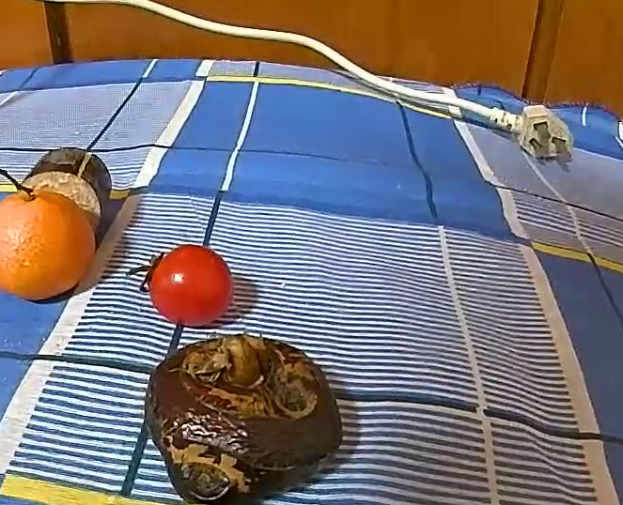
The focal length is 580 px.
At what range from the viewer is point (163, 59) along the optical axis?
41.0 cm

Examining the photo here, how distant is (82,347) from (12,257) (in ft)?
0.13

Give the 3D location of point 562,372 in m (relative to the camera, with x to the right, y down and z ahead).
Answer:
(0.088, 0.035, 0.185)

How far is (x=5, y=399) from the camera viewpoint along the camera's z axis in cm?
14.5

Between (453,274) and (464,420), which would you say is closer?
(464,420)

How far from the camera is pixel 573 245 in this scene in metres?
0.26

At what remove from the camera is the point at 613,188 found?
1.098 ft

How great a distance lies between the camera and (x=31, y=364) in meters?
0.16

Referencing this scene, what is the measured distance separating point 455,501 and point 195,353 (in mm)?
76

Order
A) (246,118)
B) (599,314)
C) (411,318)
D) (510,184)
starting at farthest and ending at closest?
1. (246,118)
2. (510,184)
3. (599,314)
4. (411,318)

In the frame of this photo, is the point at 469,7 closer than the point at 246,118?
No

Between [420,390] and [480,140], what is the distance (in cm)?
23.3

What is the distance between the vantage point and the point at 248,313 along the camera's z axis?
0.618ft

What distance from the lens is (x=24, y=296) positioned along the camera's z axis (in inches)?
7.00

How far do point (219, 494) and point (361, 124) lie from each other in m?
0.26

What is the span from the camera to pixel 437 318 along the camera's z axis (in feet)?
0.65

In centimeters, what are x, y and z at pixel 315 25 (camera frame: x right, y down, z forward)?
(1.1, -18.1, 43.5)

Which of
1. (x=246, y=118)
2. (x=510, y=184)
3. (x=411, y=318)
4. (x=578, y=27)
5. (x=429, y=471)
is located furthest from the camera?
(x=578, y=27)

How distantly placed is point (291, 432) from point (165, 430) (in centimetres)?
2.9

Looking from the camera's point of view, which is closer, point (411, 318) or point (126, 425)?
point (126, 425)

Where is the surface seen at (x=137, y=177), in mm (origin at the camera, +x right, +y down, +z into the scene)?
(-79, -37, 262)

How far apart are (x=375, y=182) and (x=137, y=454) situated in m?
0.18

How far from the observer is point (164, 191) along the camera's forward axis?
0.827ft
